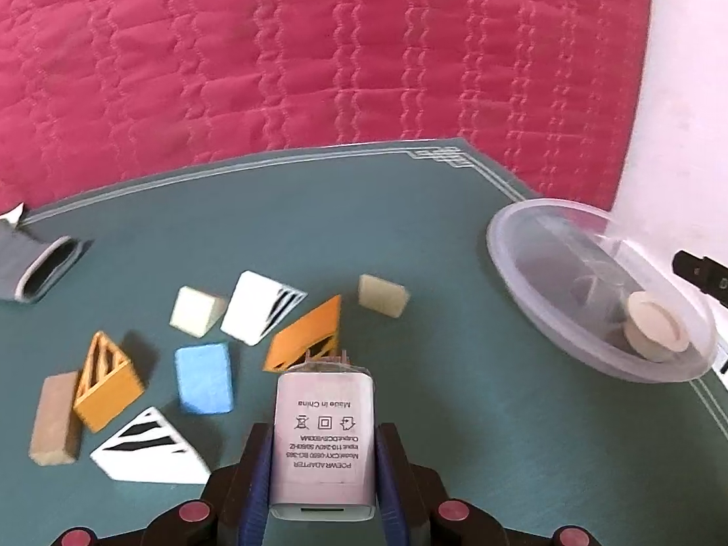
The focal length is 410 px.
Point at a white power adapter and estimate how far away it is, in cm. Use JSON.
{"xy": [323, 473], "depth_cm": 10.6}
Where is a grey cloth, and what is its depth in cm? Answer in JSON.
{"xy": [5, 262], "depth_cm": 30.9}
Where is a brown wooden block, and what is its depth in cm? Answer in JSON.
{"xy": [56, 428], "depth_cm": 19.3}
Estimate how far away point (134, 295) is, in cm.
29.5
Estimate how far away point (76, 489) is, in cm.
18.1
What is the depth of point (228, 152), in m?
0.484
